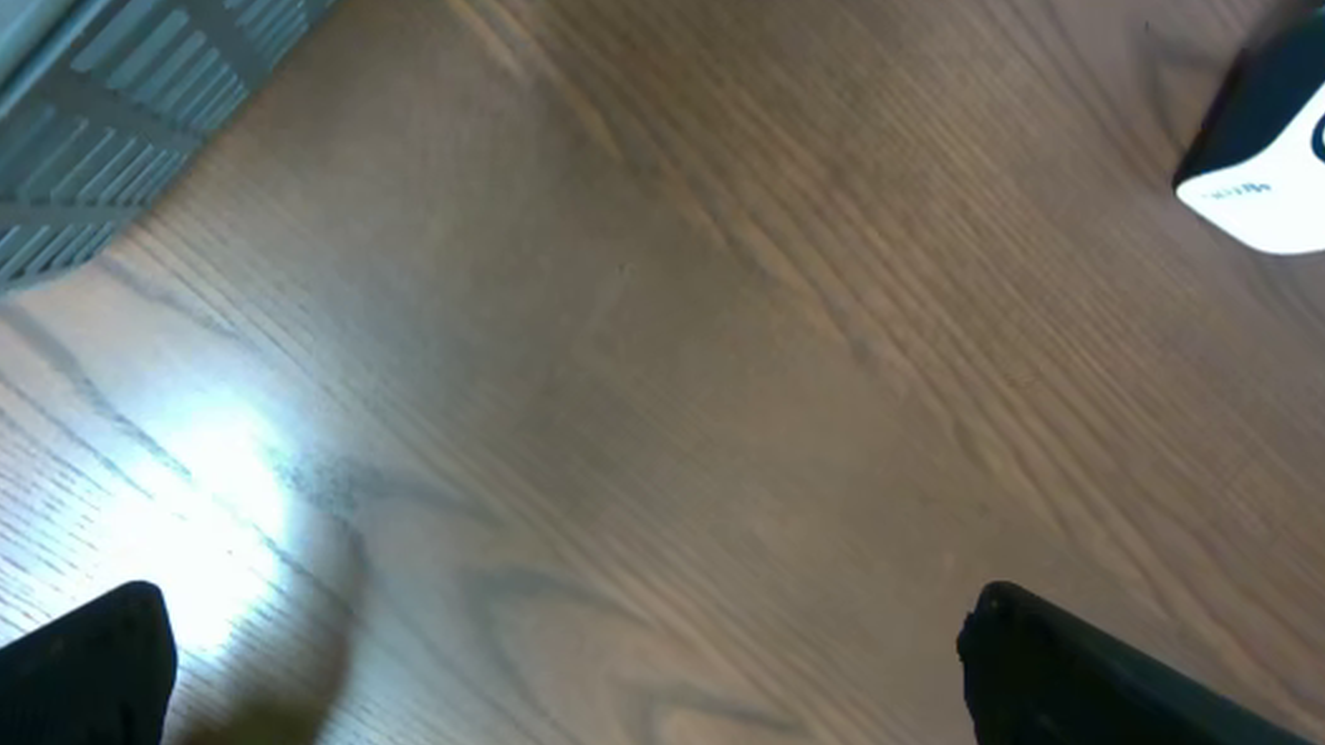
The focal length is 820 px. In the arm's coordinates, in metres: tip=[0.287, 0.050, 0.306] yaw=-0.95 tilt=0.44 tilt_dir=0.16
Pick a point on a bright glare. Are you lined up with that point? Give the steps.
Bright glare: pixel (215, 455)
Where the gripper would land: (425, 368)
Gap right in the picture ≈ -0.098 m
Gap up in the picture ≈ -0.041 m
Picture right, in the arm's axes = (cos(yaw), sin(yaw)) = (cos(-0.95), sin(-0.95)) = (0.582, -0.813)
Picture up, in the arm's axes = (-sin(yaw), cos(yaw)) = (0.813, 0.582)
Move = gap right * picture right + gap up * picture up = -0.098 * (0.582, -0.813) + (-0.041) * (0.813, 0.582) = (-0.090, 0.056) m
New position = tip + move = (0.287, 0.050) + (-0.090, 0.056) = (0.197, 0.106) m
Length of the move = sqrt((-0.090)^2 + 0.056^2) = 0.106 m
Lined up (within 0.02 m)? 0.106 >= 0.02, so no
